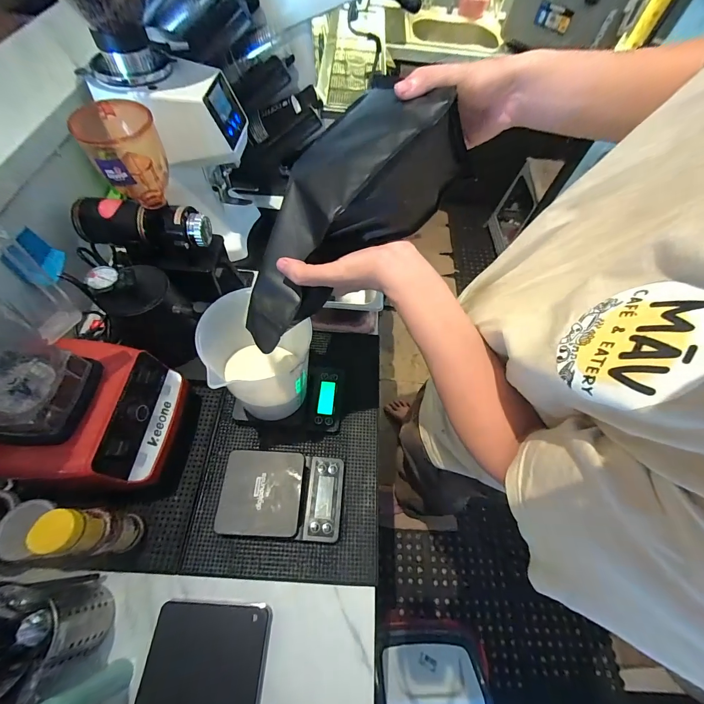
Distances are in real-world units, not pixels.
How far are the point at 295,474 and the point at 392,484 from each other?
84.9 cm

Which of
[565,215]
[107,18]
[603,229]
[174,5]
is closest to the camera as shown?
[603,229]

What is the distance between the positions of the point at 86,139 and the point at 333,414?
538mm

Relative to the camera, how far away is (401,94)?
12.42 inches

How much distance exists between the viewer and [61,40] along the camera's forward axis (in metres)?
0.631

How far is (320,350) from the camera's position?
0.697 meters

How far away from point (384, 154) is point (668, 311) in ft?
0.806

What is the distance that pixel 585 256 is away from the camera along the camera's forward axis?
11.07 inches

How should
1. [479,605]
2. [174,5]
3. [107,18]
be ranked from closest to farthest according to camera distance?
1. [107,18]
2. [174,5]
3. [479,605]

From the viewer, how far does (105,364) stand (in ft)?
1.535

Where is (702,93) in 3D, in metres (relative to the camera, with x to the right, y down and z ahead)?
(0.223, -0.164, 0.212)

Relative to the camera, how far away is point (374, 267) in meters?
0.347

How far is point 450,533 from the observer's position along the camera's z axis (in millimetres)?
1248

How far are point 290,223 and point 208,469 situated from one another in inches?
17.38

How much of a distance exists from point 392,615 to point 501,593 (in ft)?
1.305

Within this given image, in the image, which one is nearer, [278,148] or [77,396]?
[77,396]

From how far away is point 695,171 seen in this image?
207 millimetres

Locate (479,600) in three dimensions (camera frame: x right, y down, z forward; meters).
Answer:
(0.434, 0.846, 1.136)

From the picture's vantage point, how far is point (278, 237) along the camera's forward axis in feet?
1.183

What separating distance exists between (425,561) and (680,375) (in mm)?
1275

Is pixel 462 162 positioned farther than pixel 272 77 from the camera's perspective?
No

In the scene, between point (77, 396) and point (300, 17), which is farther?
point (300, 17)

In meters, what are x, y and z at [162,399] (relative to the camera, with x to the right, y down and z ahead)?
(-0.297, 0.075, 0.522)
